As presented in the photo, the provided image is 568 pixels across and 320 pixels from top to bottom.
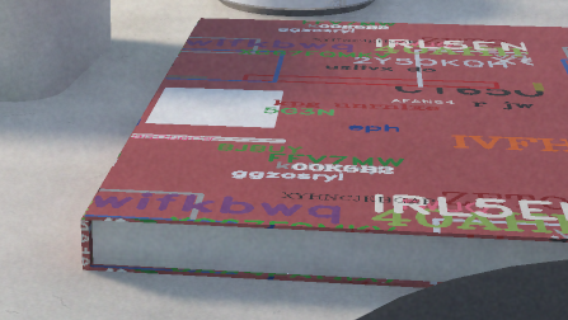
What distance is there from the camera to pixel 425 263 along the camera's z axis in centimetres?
32.7

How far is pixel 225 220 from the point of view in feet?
1.073

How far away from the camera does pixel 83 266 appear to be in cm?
33.2

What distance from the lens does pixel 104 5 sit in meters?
0.545

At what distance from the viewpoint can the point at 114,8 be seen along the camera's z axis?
0.633 meters

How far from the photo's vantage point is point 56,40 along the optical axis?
1.575 feet

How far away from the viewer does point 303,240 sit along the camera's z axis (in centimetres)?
32.8

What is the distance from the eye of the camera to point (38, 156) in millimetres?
418
